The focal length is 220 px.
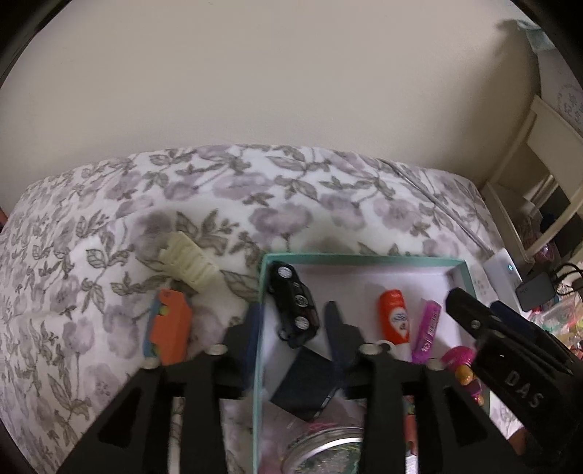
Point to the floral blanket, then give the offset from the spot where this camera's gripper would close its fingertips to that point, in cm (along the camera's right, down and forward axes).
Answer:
(109, 204), offset (-28.1, -10.6, 12.8)

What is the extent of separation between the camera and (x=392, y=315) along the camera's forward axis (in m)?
0.180

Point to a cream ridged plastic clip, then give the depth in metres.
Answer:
(188,266), 0.178 metres

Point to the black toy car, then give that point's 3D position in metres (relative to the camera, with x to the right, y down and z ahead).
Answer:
(294, 305), at (0.003, 0.042, 0.170)

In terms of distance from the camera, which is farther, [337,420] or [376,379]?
[337,420]

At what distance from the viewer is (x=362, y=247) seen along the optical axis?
9.53 inches

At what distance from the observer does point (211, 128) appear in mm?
319

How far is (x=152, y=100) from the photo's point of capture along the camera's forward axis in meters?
0.260

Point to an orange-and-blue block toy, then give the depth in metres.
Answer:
[168,330], 0.163 metres

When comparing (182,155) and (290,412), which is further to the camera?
(182,155)

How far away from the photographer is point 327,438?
3.91 inches

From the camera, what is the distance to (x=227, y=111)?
29.8cm

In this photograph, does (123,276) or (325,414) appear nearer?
(325,414)

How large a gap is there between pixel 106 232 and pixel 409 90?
1.642 feet

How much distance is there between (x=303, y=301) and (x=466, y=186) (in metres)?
0.415

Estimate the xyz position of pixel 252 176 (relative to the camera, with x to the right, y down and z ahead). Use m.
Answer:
(-0.052, -0.101, 0.292)

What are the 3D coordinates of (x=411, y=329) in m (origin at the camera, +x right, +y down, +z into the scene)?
(0.120, 0.079, 0.190)

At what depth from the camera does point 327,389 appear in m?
0.138

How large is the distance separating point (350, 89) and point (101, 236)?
42.0 cm

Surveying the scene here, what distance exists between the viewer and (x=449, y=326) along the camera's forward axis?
0.193 metres

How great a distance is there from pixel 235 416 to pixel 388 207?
0.291 meters
